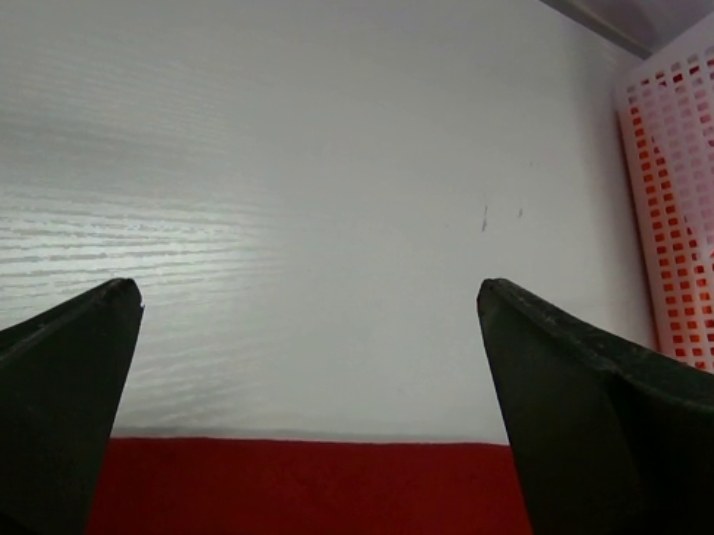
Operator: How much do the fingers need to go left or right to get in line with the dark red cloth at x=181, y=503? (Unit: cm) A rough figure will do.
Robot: Left by 4 centimetres
